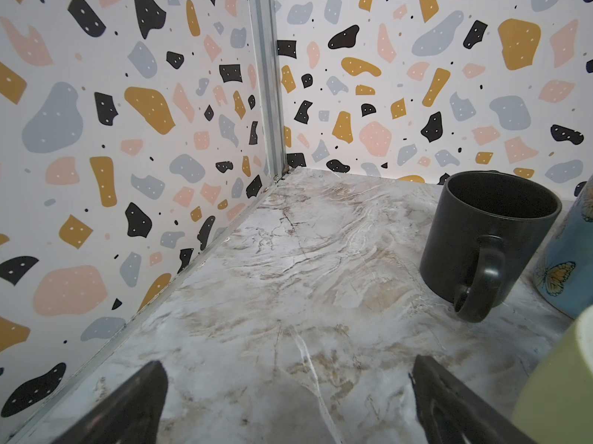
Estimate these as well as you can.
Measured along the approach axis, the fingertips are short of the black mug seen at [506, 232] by 10.5 cm.
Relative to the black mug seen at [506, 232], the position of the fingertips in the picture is lower.
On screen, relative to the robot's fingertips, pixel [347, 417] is lower.
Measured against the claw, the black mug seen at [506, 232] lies right.
